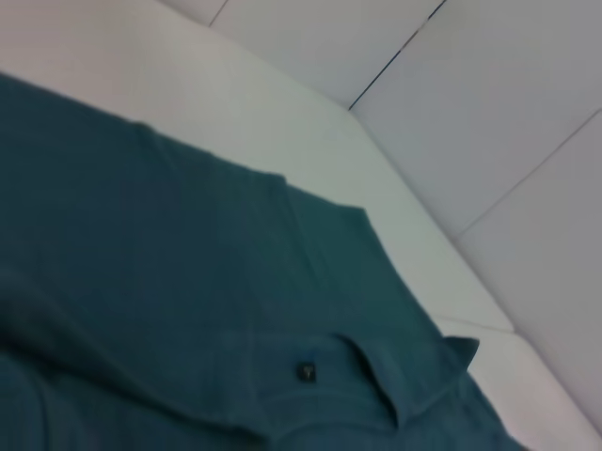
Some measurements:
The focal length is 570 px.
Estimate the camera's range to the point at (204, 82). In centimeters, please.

Approximately 76 cm

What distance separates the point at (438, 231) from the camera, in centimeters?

Approximately 102 cm

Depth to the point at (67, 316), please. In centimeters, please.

Approximately 32 cm

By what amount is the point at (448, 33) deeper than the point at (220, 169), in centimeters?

Approximately 51 cm

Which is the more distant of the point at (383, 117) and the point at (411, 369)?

The point at (383, 117)

